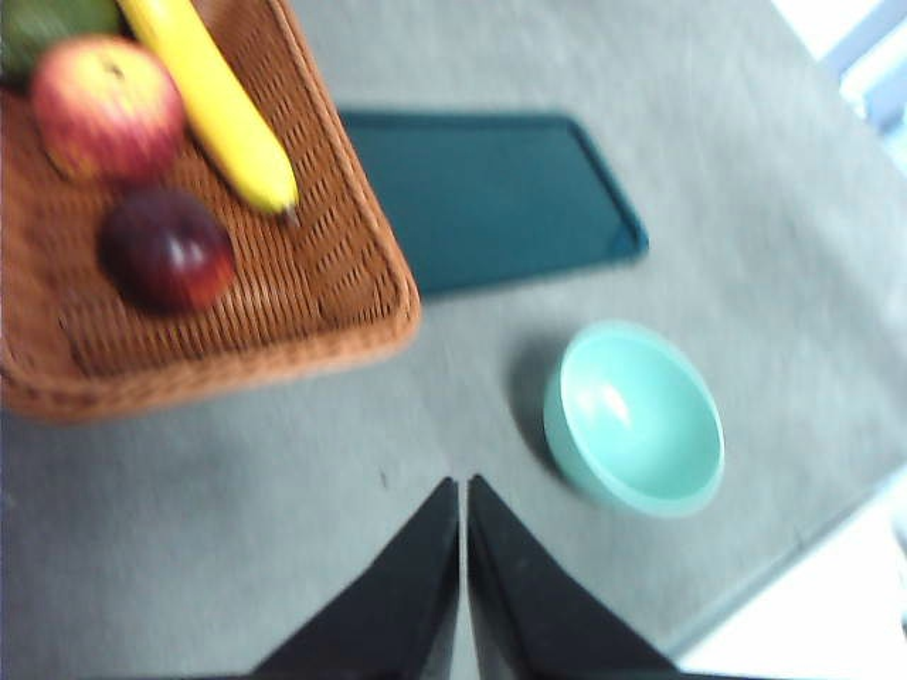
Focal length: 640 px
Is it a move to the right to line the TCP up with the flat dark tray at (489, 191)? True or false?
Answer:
true
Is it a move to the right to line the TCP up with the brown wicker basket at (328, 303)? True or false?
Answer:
false
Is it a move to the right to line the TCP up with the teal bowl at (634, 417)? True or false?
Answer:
true
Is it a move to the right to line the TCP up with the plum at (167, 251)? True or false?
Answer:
false
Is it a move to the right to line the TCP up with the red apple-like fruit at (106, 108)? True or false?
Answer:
false
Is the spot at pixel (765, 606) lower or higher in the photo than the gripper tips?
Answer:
lower
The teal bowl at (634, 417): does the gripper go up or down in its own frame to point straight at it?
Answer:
down
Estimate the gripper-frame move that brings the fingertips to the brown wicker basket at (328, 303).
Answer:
left by 0.081 m, down by 0.041 m and forward by 0.257 m
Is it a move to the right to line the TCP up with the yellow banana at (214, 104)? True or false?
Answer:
false
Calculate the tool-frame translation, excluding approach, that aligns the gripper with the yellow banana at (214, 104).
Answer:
left by 0.141 m and up by 0.069 m
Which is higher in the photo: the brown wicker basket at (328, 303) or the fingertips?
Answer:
the brown wicker basket at (328, 303)
